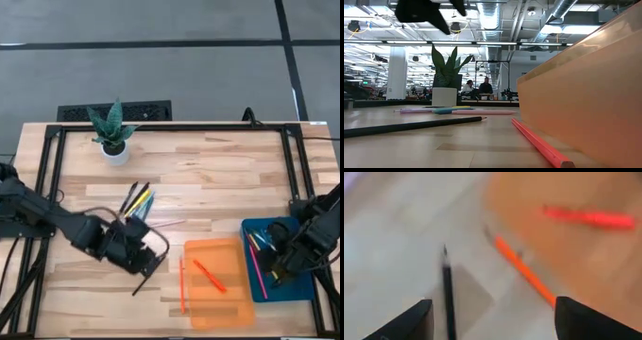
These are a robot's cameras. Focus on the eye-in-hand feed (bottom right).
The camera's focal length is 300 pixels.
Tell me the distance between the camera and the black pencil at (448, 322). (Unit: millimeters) 253
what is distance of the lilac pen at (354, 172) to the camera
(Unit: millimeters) 236
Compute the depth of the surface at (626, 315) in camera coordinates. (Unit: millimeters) 336
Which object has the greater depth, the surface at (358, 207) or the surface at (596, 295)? surface at (596, 295)
